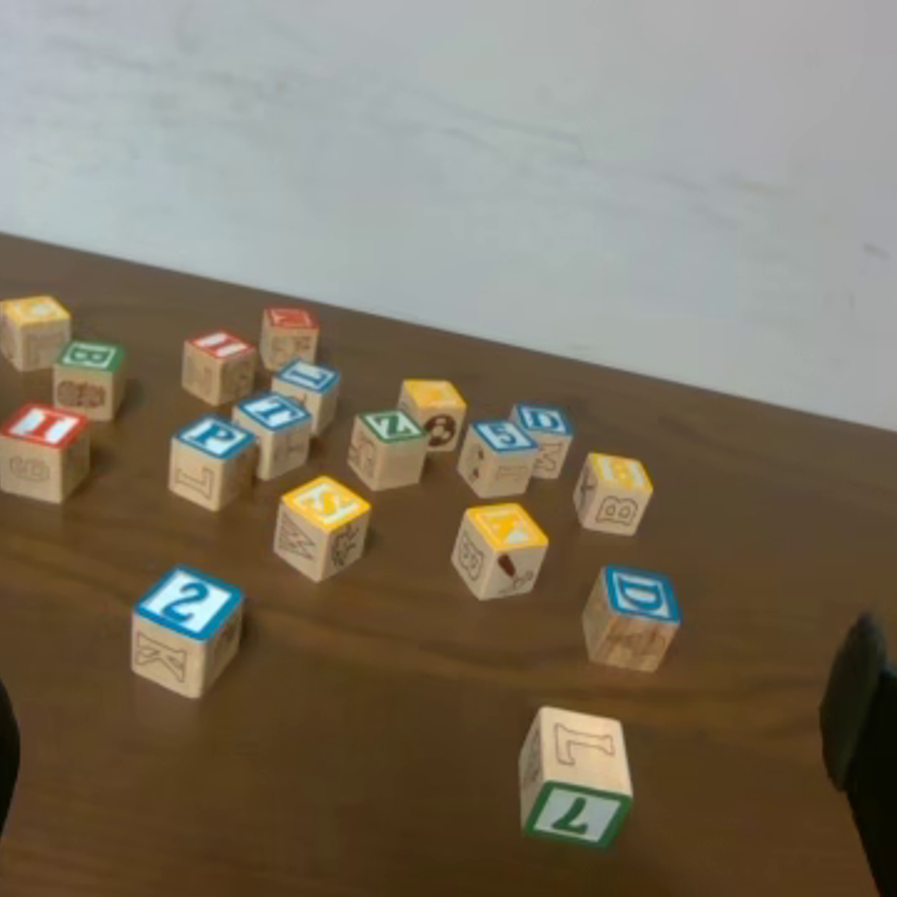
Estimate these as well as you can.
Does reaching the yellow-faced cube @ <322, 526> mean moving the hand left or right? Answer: Left, judging by the image.
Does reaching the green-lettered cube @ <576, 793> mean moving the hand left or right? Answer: Right, judging by the image.
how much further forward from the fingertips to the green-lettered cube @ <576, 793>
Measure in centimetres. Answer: About 11.9 cm, forward only.
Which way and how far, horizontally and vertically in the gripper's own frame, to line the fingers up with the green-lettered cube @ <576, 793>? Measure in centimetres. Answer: It's 5.3 cm to the right and 13.9 cm down in the gripper's frame.
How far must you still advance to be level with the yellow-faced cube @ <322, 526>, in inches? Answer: 8.9 in.
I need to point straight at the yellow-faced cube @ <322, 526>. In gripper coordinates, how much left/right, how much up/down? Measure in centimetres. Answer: The sideways and vertical offset from the gripper's axis to the yellow-faced cube @ <322, 526> is 3.9 cm to the left and 10.2 cm down.
